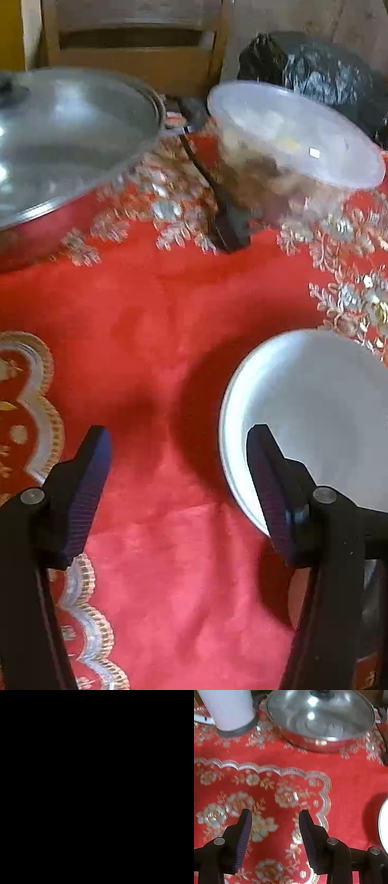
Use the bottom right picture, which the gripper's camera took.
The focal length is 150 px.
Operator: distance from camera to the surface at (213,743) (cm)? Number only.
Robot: 38.1
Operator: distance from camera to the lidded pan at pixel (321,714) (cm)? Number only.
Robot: 38.6
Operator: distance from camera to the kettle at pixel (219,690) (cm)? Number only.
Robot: 26.0
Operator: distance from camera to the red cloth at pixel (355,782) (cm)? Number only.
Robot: 30.3
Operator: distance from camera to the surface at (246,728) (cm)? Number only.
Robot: 38.6
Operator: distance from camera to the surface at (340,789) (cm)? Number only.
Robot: 29.8
